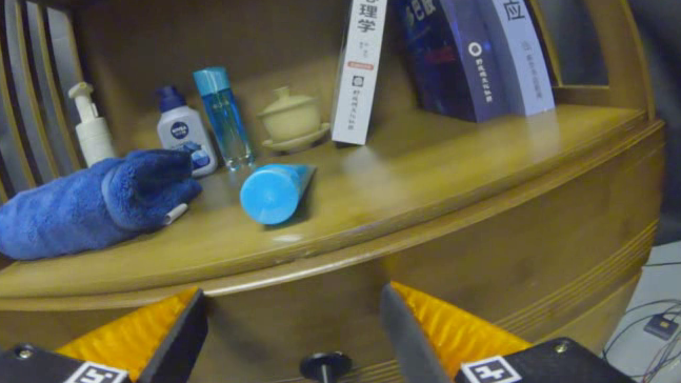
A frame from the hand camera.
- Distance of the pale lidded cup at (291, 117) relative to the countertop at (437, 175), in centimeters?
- Approx. 22.8 cm
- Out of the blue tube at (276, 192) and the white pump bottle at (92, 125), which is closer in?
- The blue tube
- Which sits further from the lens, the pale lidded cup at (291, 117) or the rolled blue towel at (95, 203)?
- The pale lidded cup
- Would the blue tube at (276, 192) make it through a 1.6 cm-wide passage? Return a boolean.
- False
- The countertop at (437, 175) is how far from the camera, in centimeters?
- Approx. 18.2 cm
